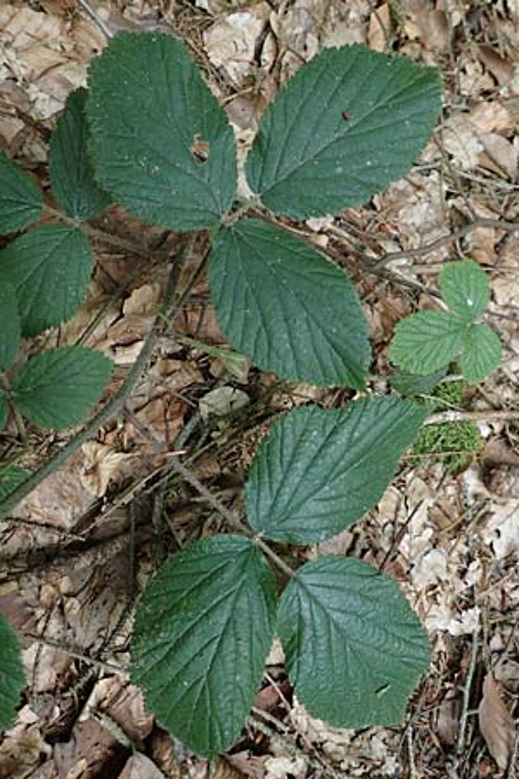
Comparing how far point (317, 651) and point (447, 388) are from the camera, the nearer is point (317, 651).
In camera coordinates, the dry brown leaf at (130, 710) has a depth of 18.4 in.
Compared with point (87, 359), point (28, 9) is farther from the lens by 3.6 in.
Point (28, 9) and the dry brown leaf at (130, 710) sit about 10.2 in from each other.
